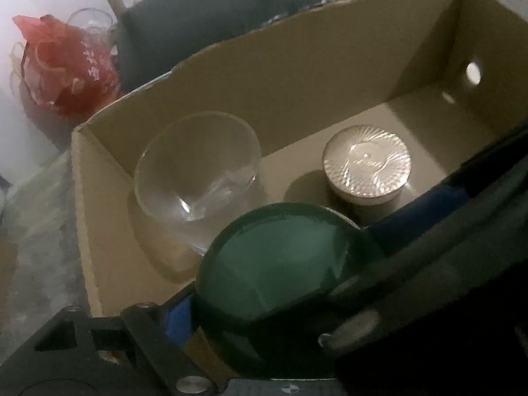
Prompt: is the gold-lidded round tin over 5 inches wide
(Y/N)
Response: N

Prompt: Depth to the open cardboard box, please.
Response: In camera coordinates, the open cardboard box has a depth of 8.6 inches.

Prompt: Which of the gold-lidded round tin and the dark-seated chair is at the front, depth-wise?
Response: The nearer to the camera, of the gold-lidded round tin and the dark-seated chair, is the gold-lidded round tin.

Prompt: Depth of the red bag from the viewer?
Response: The red bag appears at a camera distance of 27.6 inches.

